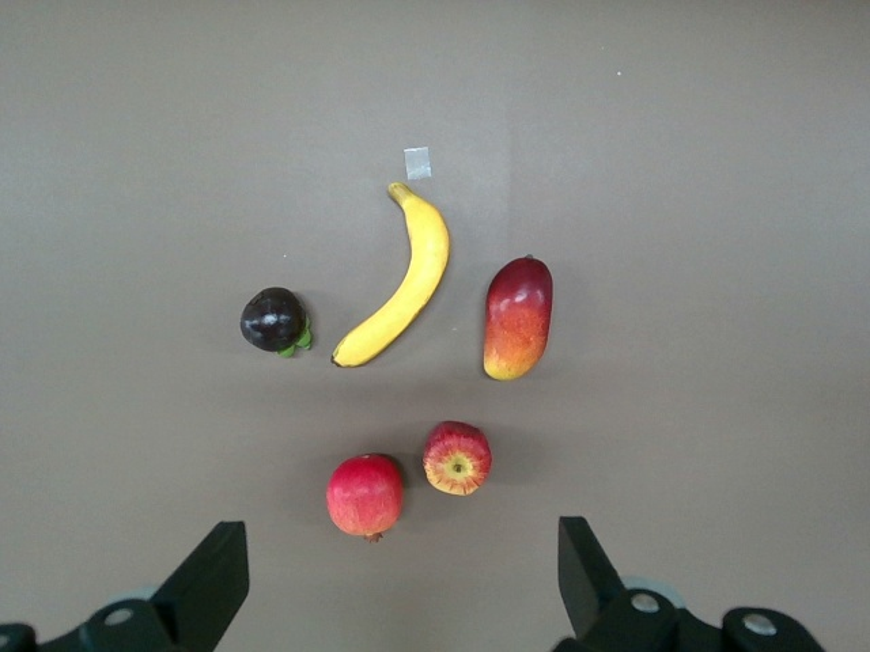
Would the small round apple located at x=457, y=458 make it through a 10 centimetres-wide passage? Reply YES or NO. YES
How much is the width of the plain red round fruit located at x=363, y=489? 7.2 centimetres
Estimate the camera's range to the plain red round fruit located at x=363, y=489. 49.9 centimetres
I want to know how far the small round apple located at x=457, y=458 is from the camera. 50.0 centimetres
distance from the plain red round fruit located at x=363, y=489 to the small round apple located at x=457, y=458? 9.4 centimetres
